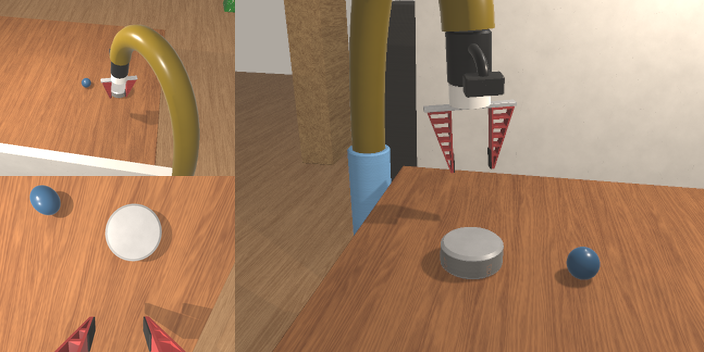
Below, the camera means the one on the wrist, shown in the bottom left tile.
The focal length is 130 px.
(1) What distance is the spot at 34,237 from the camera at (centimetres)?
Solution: Looks like 23.5 cm.
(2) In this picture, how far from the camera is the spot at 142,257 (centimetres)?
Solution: Looks like 19.3 cm.
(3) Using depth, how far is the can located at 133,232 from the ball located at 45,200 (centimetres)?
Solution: Just about 13.7 cm.
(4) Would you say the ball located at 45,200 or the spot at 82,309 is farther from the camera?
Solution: The farther one is the spot at 82,309.
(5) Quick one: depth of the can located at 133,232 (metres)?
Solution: Its depth is about 0.188 m.
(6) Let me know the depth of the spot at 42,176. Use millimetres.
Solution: The spot at 42,176 sits about 218 mm away.
